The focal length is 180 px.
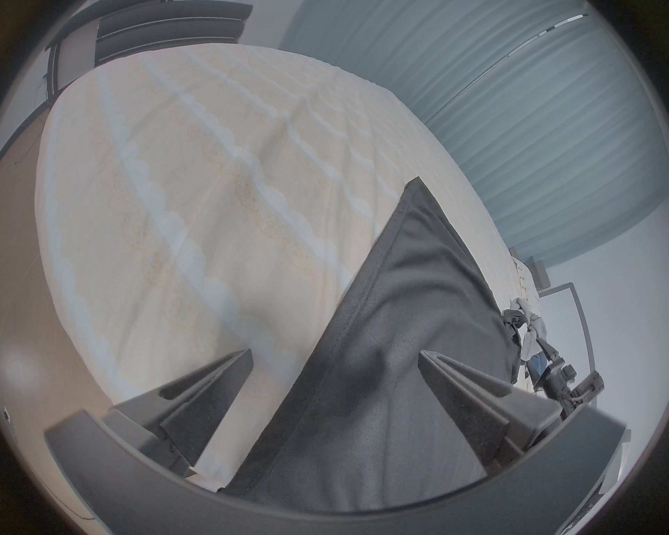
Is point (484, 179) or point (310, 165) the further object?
point (484, 179)

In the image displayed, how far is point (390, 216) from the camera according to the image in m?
0.203

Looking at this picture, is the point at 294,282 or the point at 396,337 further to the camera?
the point at 396,337

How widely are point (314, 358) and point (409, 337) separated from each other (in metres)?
0.093

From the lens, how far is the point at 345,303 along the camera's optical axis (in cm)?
12.7

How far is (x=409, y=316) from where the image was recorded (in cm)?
15.7

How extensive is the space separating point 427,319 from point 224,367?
0.180 m

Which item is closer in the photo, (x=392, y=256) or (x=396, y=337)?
(x=396, y=337)

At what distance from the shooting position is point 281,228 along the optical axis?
4.93 inches

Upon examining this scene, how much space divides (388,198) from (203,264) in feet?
0.692

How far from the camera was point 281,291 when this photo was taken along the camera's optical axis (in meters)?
0.111

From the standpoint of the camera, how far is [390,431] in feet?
0.353

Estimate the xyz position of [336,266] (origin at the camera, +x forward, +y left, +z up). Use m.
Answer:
(0.139, -0.002, 0.001)

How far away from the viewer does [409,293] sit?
0.167 meters

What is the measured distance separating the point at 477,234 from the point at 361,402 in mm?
578

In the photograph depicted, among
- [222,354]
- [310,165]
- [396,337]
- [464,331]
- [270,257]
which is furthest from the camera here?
[464,331]

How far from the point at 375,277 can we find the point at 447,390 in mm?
100

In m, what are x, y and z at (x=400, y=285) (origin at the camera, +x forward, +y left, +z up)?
(0.162, -0.061, -0.016)

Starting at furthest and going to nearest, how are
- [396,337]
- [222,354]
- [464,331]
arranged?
1. [464,331]
2. [396,337]
3. [222,354]

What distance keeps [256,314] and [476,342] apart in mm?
311

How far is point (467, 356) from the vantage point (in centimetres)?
20.0

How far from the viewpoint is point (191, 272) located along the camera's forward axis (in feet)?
0.277

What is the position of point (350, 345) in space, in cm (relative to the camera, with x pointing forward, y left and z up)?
(11.6, -1.1, -5.2)
